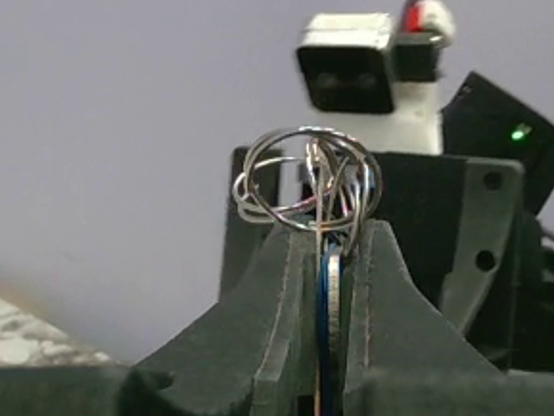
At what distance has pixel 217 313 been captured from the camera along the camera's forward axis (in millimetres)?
98

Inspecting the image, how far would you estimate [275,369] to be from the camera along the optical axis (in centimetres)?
7.9

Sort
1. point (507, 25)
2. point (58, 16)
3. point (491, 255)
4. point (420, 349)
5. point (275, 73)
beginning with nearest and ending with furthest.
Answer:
point (420, 349)
point (491, 255)
point (507, 25)
point (275, 73)
point (58, 16)

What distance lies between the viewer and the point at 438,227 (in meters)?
0.284

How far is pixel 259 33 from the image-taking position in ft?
2.666

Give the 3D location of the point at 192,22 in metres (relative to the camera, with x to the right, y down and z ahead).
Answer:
(-0.092, -0.206, 0.835)

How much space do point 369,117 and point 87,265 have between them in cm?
67.8

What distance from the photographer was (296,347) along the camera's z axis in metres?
0.089

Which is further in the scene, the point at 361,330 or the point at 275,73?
the point at 275,73

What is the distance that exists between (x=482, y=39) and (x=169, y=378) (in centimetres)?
72.2

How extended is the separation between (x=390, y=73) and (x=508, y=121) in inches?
3.59

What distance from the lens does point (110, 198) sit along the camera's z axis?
2.995ft

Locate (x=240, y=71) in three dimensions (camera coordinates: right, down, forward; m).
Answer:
(-0.039, -0.150, 0.830)

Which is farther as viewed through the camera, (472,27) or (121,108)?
(121,108)

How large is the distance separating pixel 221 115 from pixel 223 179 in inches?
2.81

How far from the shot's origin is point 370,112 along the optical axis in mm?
321

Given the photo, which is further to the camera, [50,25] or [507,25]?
[50,25]

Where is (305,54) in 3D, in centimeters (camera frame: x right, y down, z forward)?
(1.2, -6.4, 31.1)

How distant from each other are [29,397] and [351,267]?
0.083 meters

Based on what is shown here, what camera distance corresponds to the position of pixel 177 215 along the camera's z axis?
89.0 centimetres

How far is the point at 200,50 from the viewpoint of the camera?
0.839m

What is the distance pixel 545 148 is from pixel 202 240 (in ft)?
1.889

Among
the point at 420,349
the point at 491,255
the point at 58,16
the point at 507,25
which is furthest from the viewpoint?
the point at 58,16
